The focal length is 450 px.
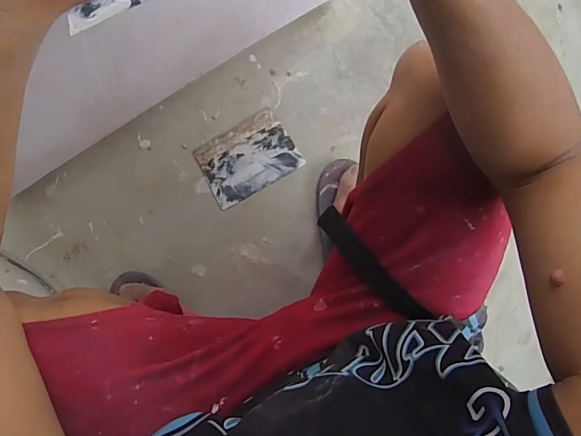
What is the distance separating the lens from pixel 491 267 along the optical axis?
410mm

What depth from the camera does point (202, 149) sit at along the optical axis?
24.32 inches

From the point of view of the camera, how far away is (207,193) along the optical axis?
62.8 cm

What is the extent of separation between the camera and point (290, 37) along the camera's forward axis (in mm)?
611

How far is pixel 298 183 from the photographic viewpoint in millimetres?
649

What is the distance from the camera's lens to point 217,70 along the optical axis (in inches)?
23.70

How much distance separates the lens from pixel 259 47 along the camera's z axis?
606 millimetres
